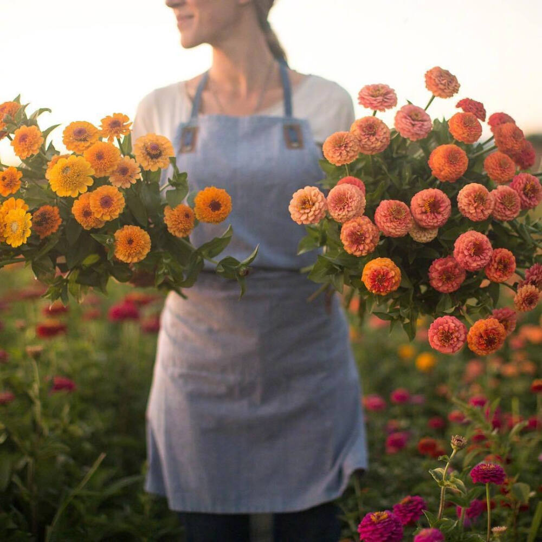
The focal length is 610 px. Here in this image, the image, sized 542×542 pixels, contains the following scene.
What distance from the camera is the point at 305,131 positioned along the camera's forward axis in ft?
4.63

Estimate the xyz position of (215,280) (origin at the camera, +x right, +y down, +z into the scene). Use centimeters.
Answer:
(-13, 2, 141)

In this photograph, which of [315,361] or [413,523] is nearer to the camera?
[413,523]

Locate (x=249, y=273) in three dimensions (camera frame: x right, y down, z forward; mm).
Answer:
(-46, 6, 1277)

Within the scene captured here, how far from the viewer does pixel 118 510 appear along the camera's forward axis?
166 cm

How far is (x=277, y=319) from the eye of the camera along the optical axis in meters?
1.42

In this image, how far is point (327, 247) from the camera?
3.71 ft

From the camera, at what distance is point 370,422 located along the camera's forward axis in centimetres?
230

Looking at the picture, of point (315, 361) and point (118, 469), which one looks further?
point (118, 469)

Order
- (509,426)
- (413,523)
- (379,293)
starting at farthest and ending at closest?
(509,426) → (413,523) → (379,293)

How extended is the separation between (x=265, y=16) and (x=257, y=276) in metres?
0.66

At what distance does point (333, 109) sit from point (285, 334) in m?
0.55

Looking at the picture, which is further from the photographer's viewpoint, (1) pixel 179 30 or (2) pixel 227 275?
(1) pixel 179 30

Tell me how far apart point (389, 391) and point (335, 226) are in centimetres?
203

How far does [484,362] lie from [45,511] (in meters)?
2.19

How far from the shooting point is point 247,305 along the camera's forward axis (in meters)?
1.41

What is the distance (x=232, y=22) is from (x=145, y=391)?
5.05 ft

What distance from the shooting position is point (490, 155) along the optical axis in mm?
988

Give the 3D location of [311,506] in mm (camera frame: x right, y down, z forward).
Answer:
(96, 553, 1421)

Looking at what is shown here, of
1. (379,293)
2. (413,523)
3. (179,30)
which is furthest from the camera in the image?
(179,30)

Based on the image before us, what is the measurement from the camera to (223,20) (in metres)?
1.36

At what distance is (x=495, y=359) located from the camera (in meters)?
2.82

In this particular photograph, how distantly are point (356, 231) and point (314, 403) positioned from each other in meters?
0.66
